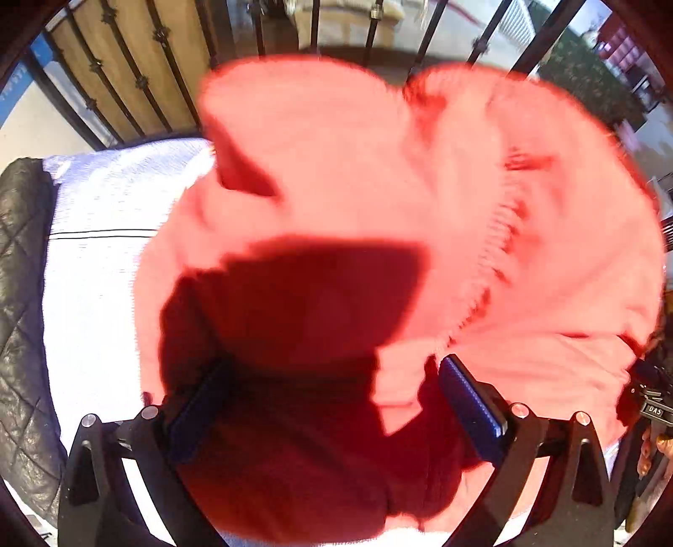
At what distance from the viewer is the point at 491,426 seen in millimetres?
65

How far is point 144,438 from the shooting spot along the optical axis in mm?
51

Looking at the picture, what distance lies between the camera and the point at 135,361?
0.205 m

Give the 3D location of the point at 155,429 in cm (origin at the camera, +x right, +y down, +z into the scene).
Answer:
(-5.8, 4.7, 5.7)

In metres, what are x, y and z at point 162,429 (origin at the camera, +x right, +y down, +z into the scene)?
(-0.057, 0.049, 0.060)

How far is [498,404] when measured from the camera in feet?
0.237

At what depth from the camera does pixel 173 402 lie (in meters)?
0.072

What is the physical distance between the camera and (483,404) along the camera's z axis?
0.074m

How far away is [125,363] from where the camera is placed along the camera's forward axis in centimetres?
19.9

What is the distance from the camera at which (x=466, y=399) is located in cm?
8.5

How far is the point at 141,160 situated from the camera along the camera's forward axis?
257 millimetres

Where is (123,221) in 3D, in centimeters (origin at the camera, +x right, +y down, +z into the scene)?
(-26.7, -7.6, 23.6)

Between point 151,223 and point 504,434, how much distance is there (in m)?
0.346
